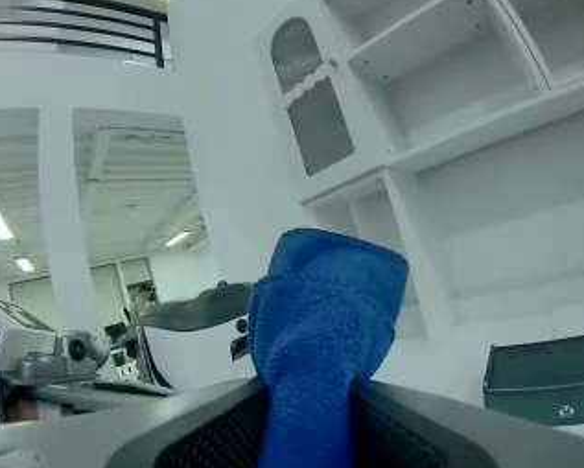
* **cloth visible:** yes
